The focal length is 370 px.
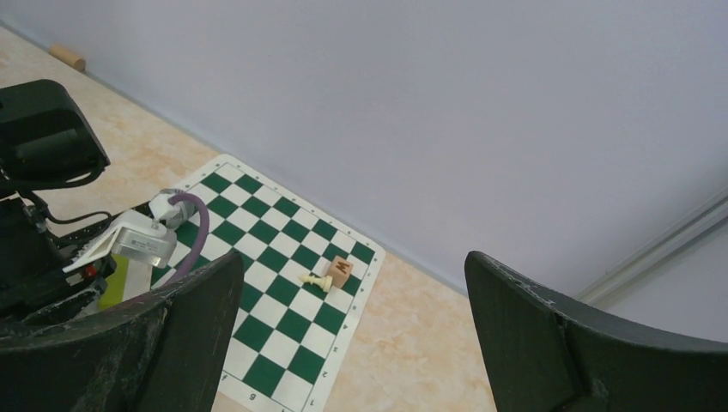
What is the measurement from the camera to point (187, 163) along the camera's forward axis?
23.52 inches

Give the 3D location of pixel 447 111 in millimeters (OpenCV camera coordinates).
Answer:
(119, -139, 529)

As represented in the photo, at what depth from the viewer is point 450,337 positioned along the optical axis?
583 mm

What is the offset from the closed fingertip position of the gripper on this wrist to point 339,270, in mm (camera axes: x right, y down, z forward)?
(-32, 70, 390)

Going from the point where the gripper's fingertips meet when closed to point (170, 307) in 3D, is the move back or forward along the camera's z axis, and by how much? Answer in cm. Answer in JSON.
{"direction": "back", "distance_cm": 5.9}

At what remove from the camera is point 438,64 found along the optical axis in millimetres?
500

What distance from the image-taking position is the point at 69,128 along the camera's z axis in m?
0.266

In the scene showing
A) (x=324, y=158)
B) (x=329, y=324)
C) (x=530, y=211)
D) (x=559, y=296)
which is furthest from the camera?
(x=324, y=158)

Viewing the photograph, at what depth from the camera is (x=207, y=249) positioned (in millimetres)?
498

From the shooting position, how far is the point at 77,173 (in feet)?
0.945

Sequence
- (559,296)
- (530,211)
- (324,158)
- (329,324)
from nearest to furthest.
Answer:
(559,296) → (329,324) → (530,211) → (324,158)

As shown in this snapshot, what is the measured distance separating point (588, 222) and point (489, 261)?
0.527 metres

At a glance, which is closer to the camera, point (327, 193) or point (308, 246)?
point (308, 246)

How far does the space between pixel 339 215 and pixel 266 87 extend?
0.819 feet

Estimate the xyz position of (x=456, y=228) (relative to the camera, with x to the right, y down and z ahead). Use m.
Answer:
(0.156, 0.034, 0.629)

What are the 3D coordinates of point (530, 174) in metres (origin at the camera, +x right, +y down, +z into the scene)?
(0.246, -0.050, 0.545)

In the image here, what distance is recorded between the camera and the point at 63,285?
270mm

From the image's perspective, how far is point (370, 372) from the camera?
1.574 ft

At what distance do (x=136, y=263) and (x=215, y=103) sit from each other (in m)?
0.326

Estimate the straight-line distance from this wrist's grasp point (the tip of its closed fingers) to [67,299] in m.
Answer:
0.257

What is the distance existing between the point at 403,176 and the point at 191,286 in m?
0.519

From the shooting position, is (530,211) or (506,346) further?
(530,211)

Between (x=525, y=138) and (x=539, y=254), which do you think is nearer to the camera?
(x=525, y=138)

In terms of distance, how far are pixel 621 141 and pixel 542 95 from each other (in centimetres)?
12.3

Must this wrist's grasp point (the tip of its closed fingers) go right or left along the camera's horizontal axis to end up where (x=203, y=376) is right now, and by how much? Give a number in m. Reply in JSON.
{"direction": "left", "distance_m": 0.044}

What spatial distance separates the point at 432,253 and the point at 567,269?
22.3cm

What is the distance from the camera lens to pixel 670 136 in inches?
18.52
